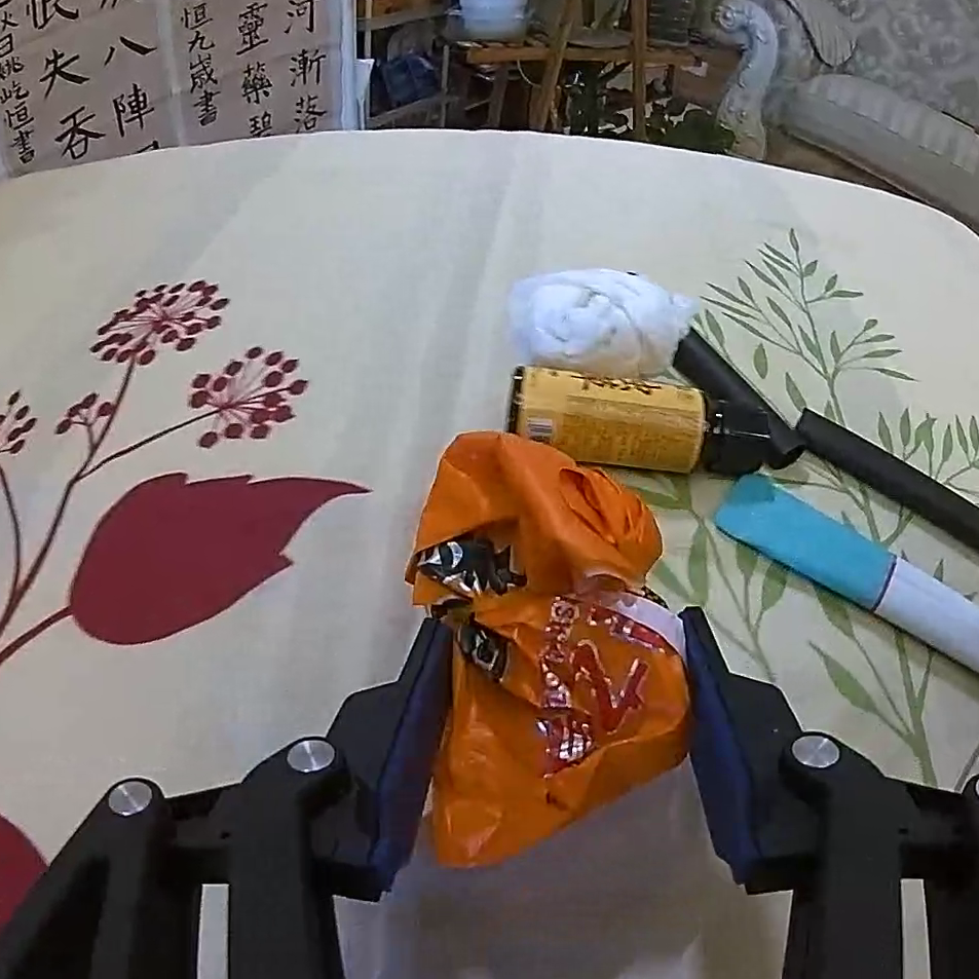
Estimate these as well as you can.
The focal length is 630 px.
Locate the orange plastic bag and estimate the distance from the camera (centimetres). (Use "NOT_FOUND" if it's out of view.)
(x=553, y=662), 9.6 centimetres
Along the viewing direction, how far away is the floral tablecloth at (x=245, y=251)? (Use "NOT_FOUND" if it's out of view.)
23.0 centimetres
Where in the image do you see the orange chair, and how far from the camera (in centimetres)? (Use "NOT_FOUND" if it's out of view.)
NOT_FOUND
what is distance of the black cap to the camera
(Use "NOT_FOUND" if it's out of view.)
16.4 centimetres
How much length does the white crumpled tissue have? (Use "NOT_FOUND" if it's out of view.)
5.0 centimetres
